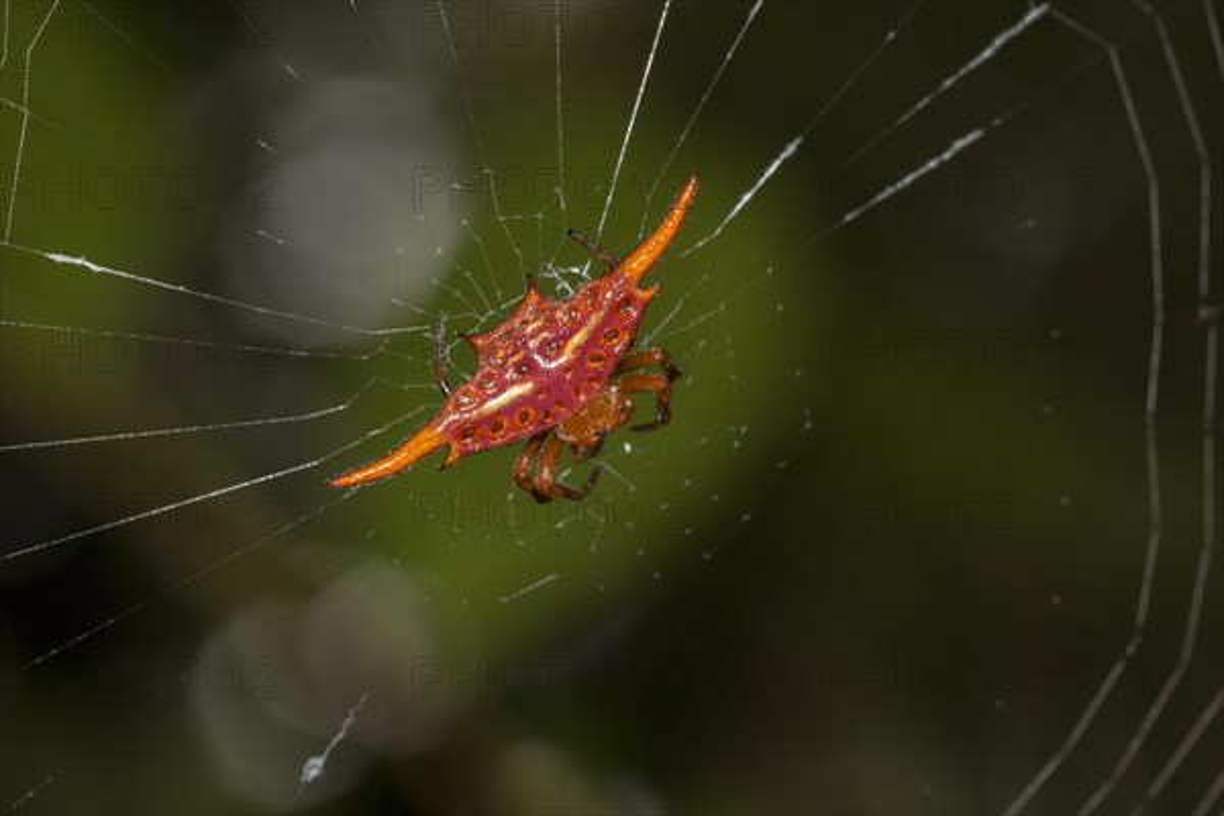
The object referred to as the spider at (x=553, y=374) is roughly 0.015 metres long.
